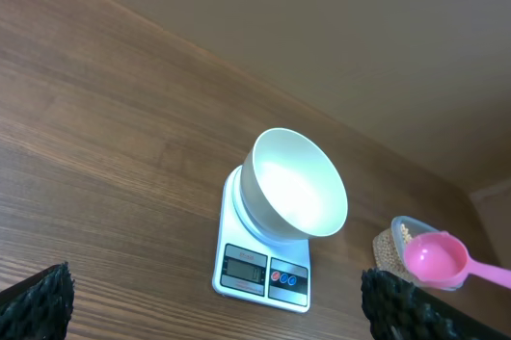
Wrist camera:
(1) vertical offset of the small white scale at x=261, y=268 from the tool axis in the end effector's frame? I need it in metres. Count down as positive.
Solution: 0.228
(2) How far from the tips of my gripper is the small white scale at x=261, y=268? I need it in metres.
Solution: 0.344
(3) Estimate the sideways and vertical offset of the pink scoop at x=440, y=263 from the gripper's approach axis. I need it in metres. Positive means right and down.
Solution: (0.285, 0.216)
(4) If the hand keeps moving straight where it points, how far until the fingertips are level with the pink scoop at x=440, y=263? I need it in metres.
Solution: 0.247
